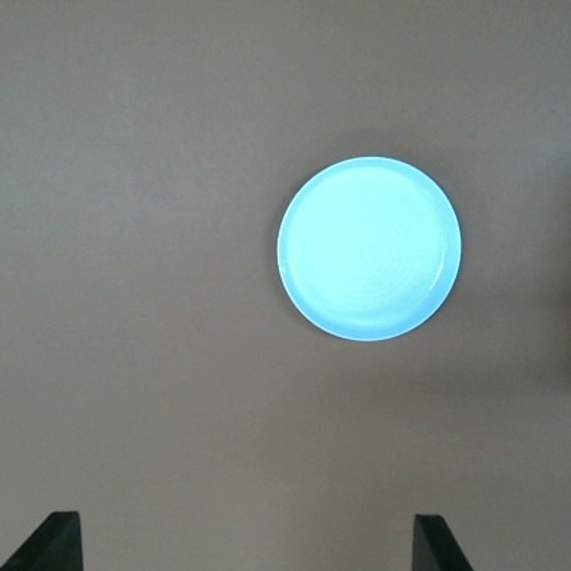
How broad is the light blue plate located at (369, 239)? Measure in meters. 0.184
